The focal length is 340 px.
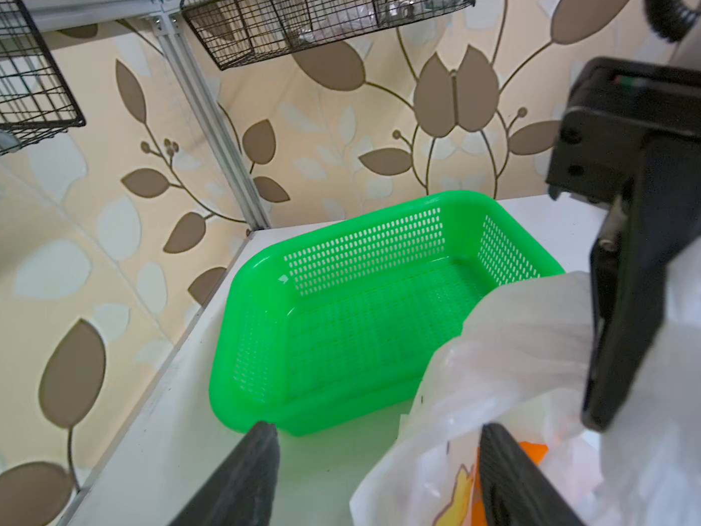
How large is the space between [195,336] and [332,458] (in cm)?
31.5

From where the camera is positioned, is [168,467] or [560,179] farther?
[168,467]

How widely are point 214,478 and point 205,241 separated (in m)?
0.636

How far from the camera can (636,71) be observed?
0.332ft

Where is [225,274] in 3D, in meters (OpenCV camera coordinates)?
(-0.246, 0.020, 0.702)

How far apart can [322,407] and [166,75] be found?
0.593 meters

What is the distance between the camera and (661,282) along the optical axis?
0.081m

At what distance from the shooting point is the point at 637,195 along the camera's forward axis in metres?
0.089

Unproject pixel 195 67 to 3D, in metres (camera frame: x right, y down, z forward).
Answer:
(-0.279, -0.334, 0.625)

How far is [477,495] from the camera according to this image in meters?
0.157

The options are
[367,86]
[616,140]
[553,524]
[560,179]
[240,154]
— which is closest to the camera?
[553,524]

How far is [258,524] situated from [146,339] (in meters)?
0.525

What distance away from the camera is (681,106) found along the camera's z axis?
0.293ft

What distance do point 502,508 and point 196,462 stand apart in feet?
1.369

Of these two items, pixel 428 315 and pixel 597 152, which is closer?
pixel 597 152

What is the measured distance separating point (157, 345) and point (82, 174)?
0.246 m

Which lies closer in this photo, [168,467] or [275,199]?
[168,467]

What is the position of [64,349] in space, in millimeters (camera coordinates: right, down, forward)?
(-332, 93, 429)

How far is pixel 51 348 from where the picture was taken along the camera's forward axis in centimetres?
41.8

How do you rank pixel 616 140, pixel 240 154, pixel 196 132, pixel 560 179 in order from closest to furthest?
pixel 616 140
pixel 560 179
pixel 196 132
pixel 240 154

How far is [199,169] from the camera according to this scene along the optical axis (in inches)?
25.96

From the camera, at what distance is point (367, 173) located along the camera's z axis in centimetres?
70.3

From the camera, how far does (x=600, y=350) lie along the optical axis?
0.096 m
